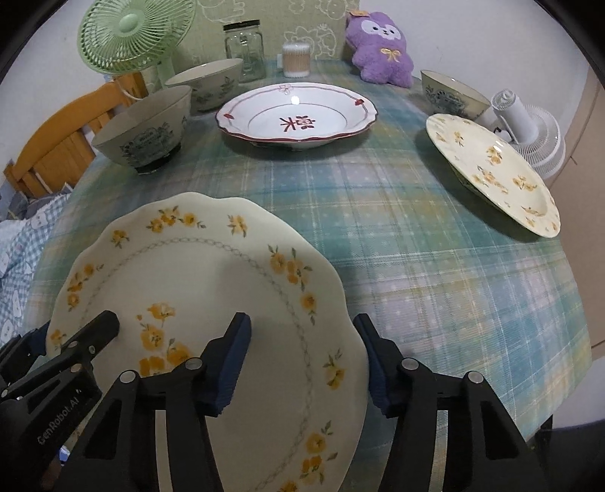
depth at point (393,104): 29.1 cm
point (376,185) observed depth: 18.7 cm
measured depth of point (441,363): 11.4 cm
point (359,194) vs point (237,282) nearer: Point (237,282)
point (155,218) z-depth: 13.6 cm
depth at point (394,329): 12.7 cm
